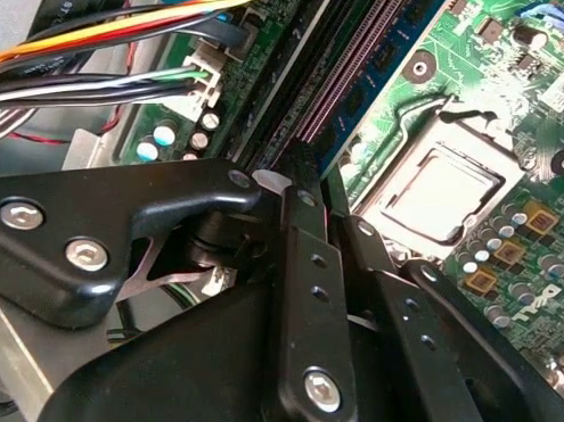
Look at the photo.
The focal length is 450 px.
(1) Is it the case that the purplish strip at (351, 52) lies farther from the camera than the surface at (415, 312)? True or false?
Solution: True.
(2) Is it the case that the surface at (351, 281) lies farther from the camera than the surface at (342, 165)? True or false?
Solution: False.
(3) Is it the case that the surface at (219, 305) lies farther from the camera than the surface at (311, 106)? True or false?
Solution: False.
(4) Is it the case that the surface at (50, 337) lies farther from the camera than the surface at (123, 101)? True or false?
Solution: False.
